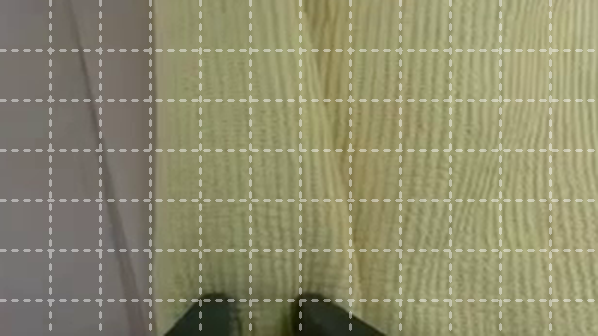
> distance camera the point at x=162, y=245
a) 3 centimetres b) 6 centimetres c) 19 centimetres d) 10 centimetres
d
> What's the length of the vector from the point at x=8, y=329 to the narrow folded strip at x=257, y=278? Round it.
4 centimetres.
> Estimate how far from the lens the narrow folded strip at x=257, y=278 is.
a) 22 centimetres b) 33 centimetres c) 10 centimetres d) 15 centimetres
c
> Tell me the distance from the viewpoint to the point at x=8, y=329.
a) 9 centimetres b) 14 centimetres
a
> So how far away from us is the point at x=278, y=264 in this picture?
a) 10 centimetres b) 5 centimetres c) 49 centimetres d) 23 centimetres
a
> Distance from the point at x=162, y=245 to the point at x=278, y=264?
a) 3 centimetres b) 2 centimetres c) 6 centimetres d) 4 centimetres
b
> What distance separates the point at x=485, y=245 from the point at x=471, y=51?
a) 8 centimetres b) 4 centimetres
b
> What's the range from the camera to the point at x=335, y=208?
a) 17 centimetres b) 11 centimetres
b
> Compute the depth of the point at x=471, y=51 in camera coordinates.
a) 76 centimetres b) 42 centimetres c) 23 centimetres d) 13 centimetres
d
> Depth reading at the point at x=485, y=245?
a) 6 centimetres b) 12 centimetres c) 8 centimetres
b
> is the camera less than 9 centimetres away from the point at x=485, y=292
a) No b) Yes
a
